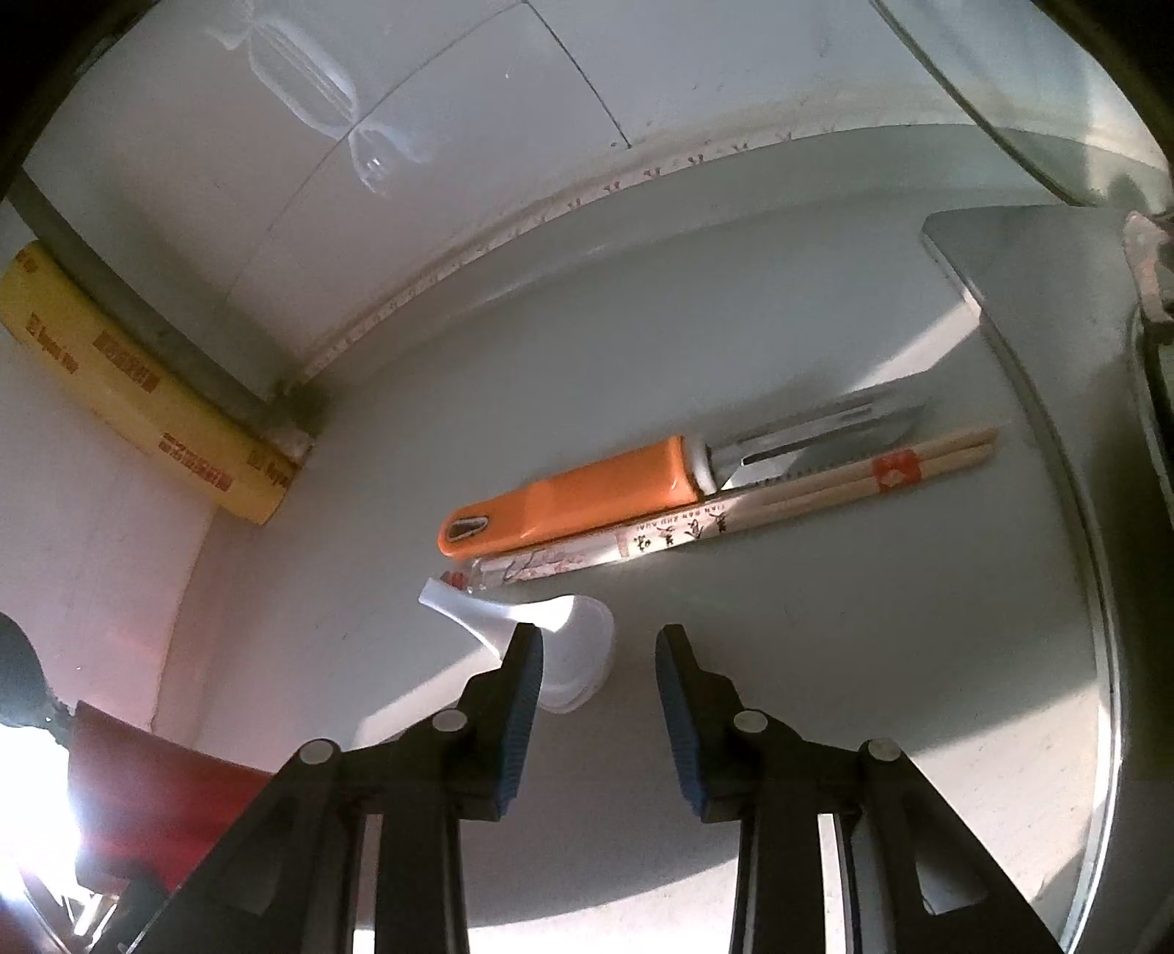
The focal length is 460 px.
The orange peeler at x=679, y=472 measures 2.4 cm across.
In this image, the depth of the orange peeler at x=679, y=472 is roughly 14.6 cm.
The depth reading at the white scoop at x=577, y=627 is 14.3 cm.
